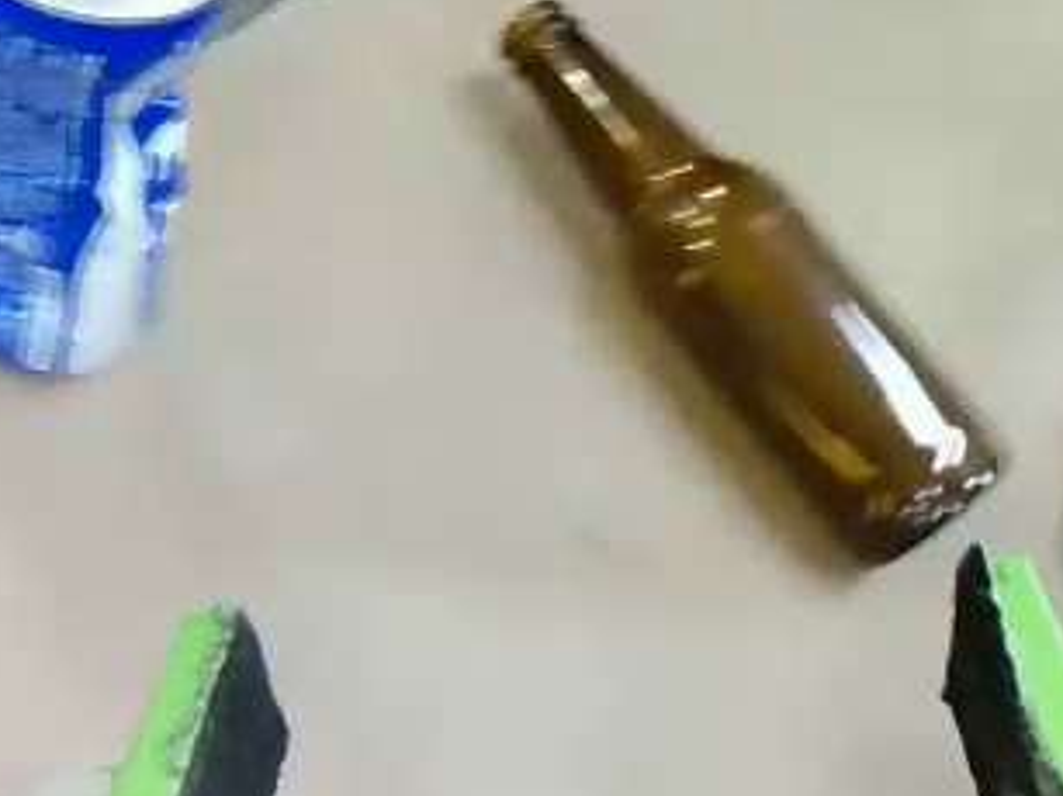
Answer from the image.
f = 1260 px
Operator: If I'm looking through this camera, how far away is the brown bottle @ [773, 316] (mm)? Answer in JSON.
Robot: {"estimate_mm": 332}
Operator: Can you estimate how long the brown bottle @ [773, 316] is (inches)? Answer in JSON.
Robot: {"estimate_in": 7}
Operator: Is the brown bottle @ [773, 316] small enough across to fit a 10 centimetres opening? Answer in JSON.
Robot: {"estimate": true}
